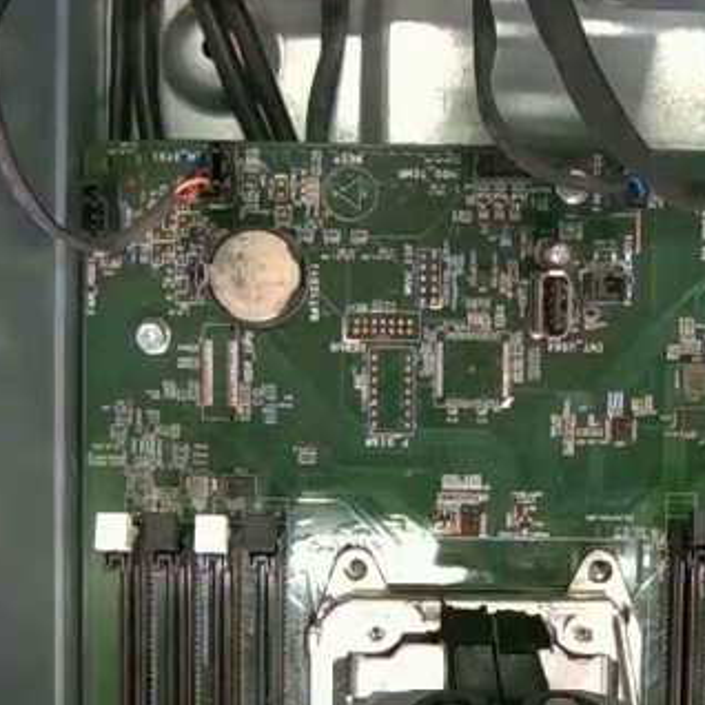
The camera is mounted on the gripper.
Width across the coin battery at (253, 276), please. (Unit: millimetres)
23 mm

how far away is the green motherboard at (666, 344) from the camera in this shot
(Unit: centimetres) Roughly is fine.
20 cm

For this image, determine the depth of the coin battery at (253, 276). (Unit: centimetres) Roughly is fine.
19 cm

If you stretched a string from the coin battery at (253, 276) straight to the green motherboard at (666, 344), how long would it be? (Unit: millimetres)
95 mm

